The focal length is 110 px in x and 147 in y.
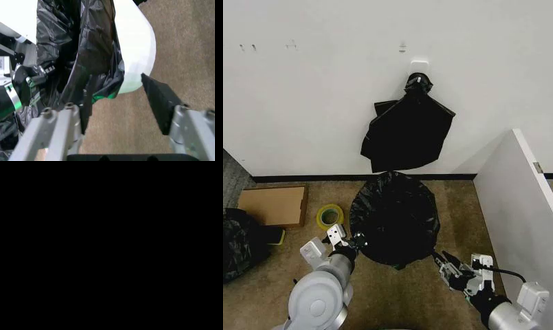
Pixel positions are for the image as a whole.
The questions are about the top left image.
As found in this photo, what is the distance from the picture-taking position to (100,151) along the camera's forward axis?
0.513 metres

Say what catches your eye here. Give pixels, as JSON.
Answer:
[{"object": "trash bin", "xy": [134, 50]}]

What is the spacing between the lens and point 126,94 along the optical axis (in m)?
0.506

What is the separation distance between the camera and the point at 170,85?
16.36 inches

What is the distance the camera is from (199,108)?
35.7 cm
